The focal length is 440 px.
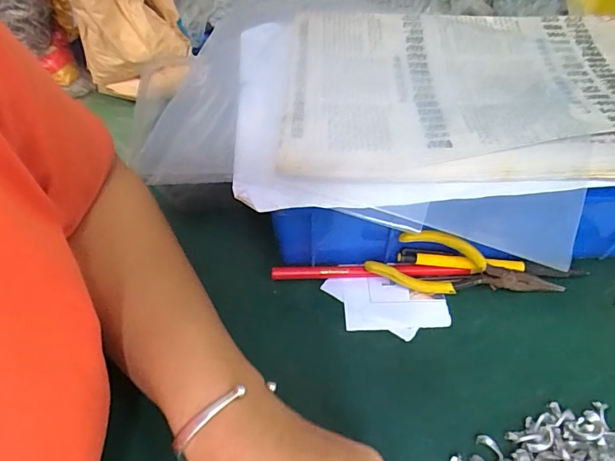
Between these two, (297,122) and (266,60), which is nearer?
(297,122)

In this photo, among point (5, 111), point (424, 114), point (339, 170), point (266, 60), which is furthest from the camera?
point (266, 60)

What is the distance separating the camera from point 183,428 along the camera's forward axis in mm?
200

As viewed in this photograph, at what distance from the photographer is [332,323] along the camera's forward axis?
313 mm

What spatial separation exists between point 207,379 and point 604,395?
24.4 centimetres

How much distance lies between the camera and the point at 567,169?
0.26m

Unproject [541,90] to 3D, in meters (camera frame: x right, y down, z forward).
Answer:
(0.168, -0.100, 0.313)

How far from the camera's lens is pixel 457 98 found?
0.30m

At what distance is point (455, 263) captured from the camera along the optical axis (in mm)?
324

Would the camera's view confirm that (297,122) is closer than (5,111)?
No

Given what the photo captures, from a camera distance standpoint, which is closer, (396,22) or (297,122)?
(297,122)

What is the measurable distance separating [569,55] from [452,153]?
155mm

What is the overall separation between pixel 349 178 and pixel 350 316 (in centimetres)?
10.5

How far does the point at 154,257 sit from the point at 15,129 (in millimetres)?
106

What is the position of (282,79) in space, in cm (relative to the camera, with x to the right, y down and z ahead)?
(-1.9, -11.3, 32.9)

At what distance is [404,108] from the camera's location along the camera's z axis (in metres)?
0.31

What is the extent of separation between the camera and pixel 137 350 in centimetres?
22.7

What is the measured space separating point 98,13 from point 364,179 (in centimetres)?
181.5

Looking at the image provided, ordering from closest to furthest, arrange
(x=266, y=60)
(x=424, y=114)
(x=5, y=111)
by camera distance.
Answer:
(x=5, y=111)
(x=424, y=114)
(x=266, y=60)

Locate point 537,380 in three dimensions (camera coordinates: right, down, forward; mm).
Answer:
(147, 96, 279)

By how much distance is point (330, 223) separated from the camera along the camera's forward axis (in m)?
0.31

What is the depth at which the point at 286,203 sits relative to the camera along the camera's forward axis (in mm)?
255

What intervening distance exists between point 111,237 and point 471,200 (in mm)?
209
